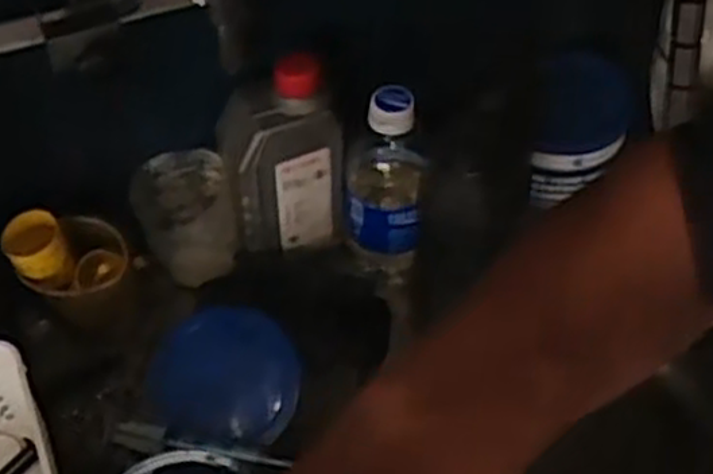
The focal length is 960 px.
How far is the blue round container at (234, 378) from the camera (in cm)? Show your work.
Opposite edges: (150, 378), (301, 378)
True size ≈ 10.5 cm
Apparent size = 301 - 150 = 151 px
Depth = focal length · true size / apparent size = 960 · 10.5 / 151 = 66.8 cm
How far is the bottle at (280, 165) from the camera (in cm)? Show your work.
Opposite edges: (280, 59), (325, 247)
True size ≈ 13.8 cm
Apparent size = √((325 - 280)² + (247 - 59)²) = 193 px
Depth = focal length · true size / apparent size = 960 · 13.8 / 193 = 68.6 cm
